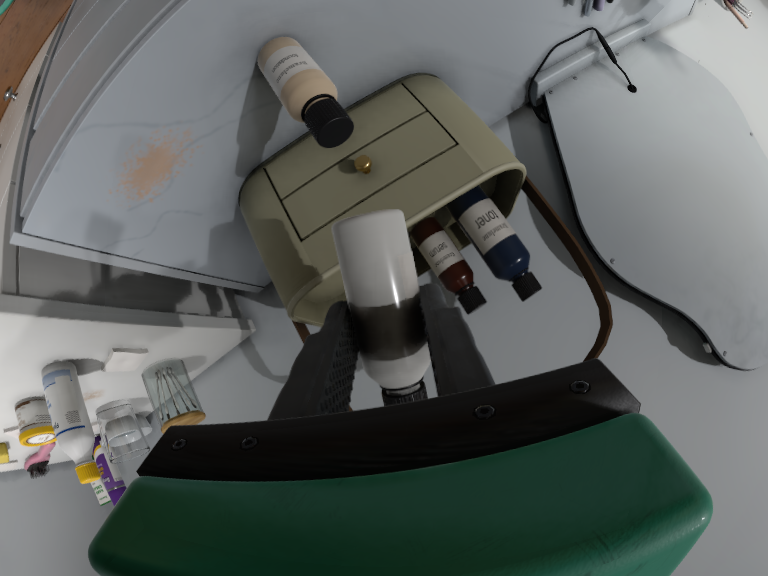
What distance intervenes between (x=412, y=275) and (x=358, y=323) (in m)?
0.034

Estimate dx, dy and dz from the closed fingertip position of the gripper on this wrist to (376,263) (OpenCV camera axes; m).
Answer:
(-0.006, -0.024, -0.028)

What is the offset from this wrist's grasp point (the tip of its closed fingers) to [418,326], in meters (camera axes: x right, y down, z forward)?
(0.014, 0.005, -0.018)

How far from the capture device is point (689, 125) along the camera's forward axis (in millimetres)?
334

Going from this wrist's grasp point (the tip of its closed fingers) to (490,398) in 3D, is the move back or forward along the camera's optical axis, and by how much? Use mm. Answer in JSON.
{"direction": "back", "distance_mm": 117}

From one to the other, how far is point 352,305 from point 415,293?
0.100ft

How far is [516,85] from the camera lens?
0.395m

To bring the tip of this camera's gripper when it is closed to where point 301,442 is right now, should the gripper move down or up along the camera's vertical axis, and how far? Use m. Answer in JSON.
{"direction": "down", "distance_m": 0.018}

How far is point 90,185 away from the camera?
0.674ft

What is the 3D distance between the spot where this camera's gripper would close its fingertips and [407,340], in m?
0.026

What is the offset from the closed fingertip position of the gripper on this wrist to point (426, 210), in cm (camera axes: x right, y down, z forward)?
(3.0, -7.3, 8.1)

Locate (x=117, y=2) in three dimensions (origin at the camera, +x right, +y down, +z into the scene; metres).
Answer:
(-0.261, -0.279, 0.194)

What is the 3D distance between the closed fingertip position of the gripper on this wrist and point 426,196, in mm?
123

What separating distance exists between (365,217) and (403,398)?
9.1 centimetres

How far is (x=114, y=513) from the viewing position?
0.047m

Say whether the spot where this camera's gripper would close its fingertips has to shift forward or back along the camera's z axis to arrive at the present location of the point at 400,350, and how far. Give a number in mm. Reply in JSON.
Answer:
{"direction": "back", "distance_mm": 22}

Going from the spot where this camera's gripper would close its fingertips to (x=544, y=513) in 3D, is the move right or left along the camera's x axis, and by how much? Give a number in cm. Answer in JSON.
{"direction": "right", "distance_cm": 2.0}

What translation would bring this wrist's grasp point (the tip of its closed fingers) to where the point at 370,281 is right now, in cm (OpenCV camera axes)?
(-0.8, -1.6, -2.7)

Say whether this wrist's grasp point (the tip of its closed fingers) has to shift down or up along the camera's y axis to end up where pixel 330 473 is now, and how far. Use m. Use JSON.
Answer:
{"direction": "down", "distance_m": 0.020}

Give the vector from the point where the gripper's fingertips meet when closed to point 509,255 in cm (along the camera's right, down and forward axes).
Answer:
(11.3, -4.3, 12.6)
